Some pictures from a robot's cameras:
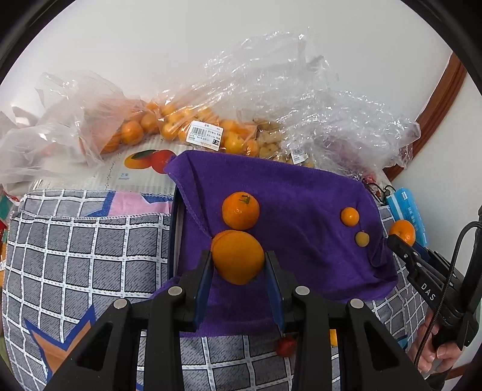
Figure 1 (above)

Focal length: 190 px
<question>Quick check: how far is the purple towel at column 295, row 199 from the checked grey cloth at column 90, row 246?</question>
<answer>The Euclidean distance from the purple towel at column 295, row 199 to the checked grey cloth at column 90, row 246 measures 28.4 cm.</answer>
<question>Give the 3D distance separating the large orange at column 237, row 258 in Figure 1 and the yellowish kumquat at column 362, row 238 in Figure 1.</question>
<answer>A straight line from the large orange at column 237, row 258 in Figure 1 to the yellowish kumquat at column 362, row 238 in Figure 1 would be 24.5 cm long.</answer>
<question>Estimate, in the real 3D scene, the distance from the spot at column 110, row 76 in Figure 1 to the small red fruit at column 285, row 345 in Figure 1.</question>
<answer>The spot at column 110, row 76 in Figure 1 and the small red fruit at column 285, row 345 in Figure 1 are 48.3 cm apart.</answer>
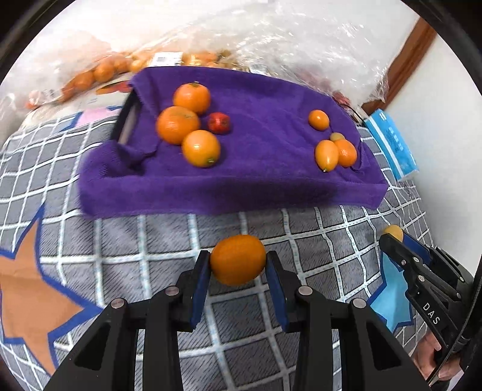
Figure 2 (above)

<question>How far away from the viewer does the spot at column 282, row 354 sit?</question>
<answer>From where the picture was taken, the spot at column 282, row 354 is about 11.0 cm away.</answer>
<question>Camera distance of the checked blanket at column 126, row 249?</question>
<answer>The camera depth at the checked blanket at column 126, row 249 is 12.2 cm.</answer>
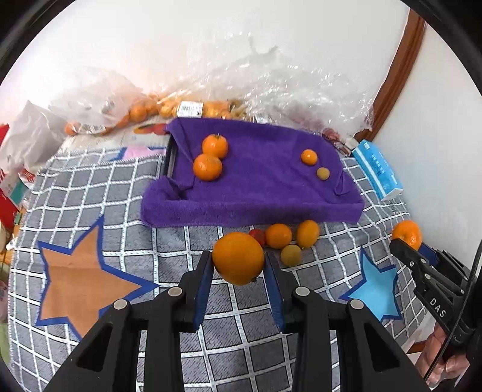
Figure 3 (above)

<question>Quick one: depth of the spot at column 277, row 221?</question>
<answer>The camera is separated from the spot at column 277, row 221 by 24.8 cm.</answer>
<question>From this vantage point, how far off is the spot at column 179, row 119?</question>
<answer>The distance from the camera to the spot at column 179, row 119 is 30.5 cm.</answer>
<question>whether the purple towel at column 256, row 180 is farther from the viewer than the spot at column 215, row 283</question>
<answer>Yes.</answer>
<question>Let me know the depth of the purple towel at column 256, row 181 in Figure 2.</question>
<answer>In camera coordinates, the purple towel at column 256, row 181 in Figure 2 has a depth of 13.6 cm.</answer>
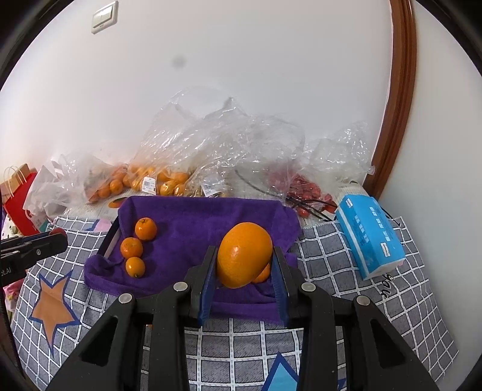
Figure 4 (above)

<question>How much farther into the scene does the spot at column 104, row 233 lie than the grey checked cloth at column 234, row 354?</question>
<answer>In this image, the spot at column 104, row 233 is behind the grey checked cloth at column 234, row 354 by roughly 13.4 cm.</answer>
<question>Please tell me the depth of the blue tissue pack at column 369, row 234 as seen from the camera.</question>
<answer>From the viewpoint of this photo, the blue tissue pack at column 369, row 234 is 25.2 cm away.</answer>
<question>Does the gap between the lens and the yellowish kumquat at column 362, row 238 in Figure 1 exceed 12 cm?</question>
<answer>Yes.</answer>
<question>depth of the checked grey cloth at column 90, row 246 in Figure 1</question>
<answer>The camera depth at the checked grey cloth at column 90, row 246 in Figure 1 is 15.9 cm.</answer>
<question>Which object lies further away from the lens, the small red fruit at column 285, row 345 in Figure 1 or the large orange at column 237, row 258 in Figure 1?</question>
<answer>Of the small red fruit at column 285, row 345 in Figure 1 and the large orange at column 237, row 258 in Figure 1, the one sitting further away is the small red fruit.</answer>
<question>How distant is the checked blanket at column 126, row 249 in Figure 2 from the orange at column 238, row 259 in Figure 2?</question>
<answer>Measured in 3D, the distance from the orange at column 238, row 259 in Figure 2 to the checked blanket at column 126, row 249 in Figure 2 is 8.7 cm.</answer>
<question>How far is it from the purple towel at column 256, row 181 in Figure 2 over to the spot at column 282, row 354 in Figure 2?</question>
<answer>The distance from the purple towel at column 256, row 181 in Figure 2 to the spot at column 282, row 354 in Figure 2 is 14.0 cm.</answer>
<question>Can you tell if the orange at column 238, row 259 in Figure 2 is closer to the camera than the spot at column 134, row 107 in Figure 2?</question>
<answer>Yes.</answer>
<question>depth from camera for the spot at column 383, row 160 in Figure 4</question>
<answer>The spot at column 383, row 160 in Figure 4 is at a depth of 43.9 cm.</answer>
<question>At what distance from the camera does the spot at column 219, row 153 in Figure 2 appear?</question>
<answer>Looking through the camera, the spot at column 219, row 153 in Figure 2 is about 15.9 cm away.</answer>
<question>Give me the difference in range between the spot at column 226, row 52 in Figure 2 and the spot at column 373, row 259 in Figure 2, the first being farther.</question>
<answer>The spot at column 226, row 52 in Figure 2 sits deeper in the scene than the spot at column 373, row 259 in Figure 2, by 7.5 cm.</answer>
